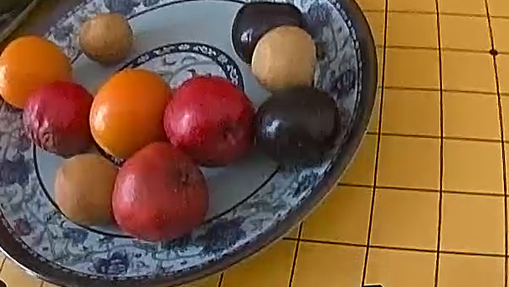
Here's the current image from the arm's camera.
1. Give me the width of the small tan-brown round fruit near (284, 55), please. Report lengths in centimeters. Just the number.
2.2
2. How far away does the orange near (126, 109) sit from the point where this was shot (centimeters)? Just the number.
18.2
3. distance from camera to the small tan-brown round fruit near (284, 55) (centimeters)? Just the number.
17.3
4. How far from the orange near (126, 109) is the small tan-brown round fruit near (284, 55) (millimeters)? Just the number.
59
